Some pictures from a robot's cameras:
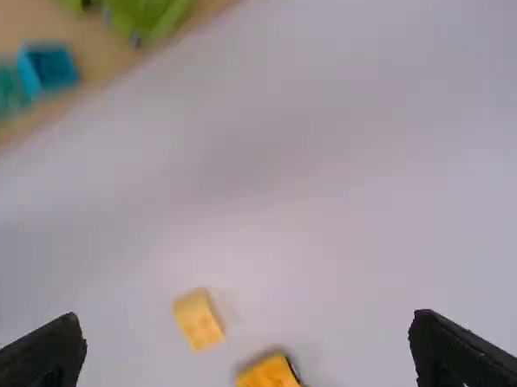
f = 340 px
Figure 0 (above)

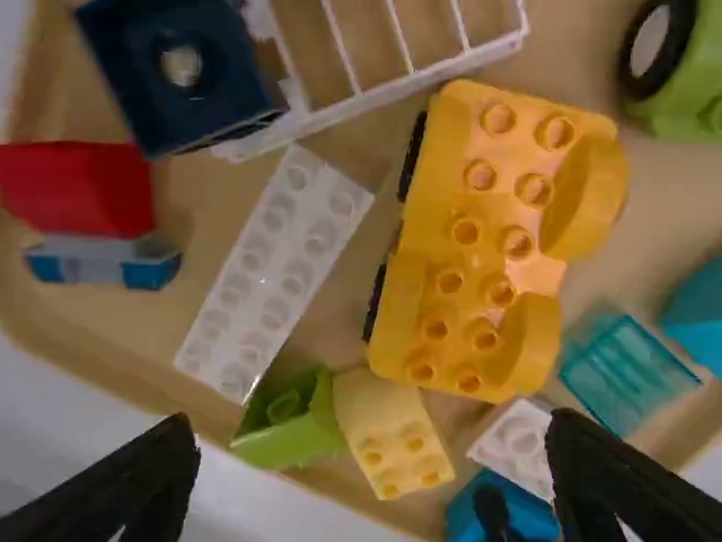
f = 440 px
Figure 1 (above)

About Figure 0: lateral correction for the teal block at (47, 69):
Left: 6.0 inches.
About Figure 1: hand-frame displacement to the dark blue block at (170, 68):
Left: 1.8 inches, up: 2.8 inches, forward: 1.5 inches.
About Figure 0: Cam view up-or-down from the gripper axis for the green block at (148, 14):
Up.
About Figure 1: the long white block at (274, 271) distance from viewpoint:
6.1 inches.
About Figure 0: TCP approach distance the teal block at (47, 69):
8.1 inches.
